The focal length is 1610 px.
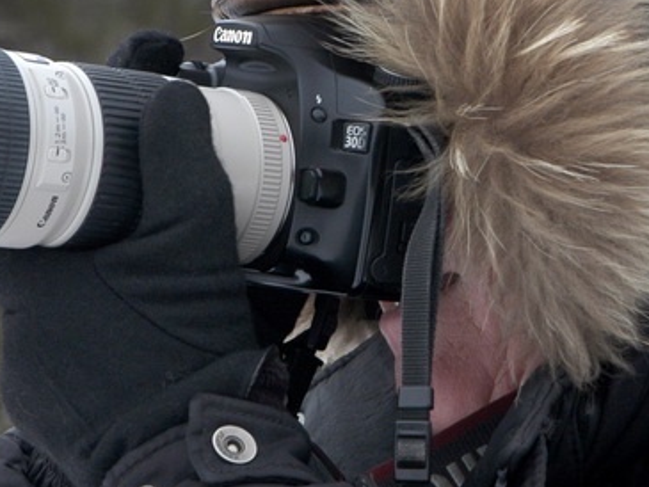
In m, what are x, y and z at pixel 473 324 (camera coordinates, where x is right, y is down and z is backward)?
(0.10, 0.05, -1.10)

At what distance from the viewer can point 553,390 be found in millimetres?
1009

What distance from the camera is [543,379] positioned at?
1020 millimetres

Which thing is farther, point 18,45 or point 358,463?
point 18,45

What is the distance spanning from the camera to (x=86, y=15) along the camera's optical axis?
10250mm

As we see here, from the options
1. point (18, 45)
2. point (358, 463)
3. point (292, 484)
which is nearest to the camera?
point (292, 484)

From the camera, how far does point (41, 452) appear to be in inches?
40.2

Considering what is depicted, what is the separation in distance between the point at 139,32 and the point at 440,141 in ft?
0.75

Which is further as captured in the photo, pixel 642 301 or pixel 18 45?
pixel 18 45

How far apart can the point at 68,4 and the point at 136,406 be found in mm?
9707

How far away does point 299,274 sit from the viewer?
1.02 m

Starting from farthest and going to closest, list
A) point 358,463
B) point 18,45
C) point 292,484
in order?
point 18,45, point 358,463, point 292,484

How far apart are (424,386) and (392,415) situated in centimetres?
17

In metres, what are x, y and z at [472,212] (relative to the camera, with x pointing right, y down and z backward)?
(0.09, -0.02, -1.01)

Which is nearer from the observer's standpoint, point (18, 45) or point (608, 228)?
point (608, 228)

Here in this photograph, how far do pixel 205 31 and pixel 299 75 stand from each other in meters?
0.26

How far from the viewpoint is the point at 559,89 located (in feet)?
3.20

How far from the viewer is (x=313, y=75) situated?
1.04m

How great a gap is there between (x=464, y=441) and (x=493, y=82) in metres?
0.25

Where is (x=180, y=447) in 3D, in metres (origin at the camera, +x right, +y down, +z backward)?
(-0.08, 0.11, -0.92)

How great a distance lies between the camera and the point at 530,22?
97 cm

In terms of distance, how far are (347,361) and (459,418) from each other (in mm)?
138

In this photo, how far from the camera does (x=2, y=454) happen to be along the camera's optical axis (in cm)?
116
